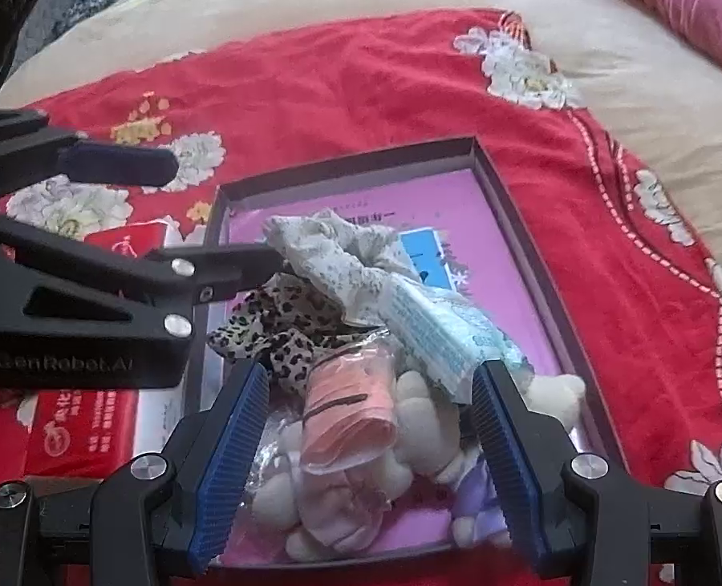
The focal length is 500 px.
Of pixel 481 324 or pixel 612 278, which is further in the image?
pixel 612 278

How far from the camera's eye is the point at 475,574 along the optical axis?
0.218 m

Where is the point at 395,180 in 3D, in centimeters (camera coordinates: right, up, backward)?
(2.9, 9.5, -41.1)

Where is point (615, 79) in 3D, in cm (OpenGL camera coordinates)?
(30.7, 25.0, -49.7)

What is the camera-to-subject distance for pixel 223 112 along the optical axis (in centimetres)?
55.6

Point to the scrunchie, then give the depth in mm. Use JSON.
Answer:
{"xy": [337, 248], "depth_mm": 284}

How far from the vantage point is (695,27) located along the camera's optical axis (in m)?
0.501

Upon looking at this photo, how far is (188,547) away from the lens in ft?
0.218

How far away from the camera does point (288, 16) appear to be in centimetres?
75.7

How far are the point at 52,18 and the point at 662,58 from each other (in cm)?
159.6

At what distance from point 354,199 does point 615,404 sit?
260 mm

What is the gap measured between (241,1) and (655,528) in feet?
3.513

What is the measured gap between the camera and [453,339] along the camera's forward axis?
21.7 centimetres

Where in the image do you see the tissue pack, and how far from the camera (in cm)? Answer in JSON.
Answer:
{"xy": [441, 328], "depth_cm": 22.3}

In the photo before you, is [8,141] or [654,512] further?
[8,141]

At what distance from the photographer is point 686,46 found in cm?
53.6

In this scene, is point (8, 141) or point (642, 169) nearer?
point (8, 141)

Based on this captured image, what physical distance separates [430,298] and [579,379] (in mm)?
92

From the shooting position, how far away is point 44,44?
1.107 meters
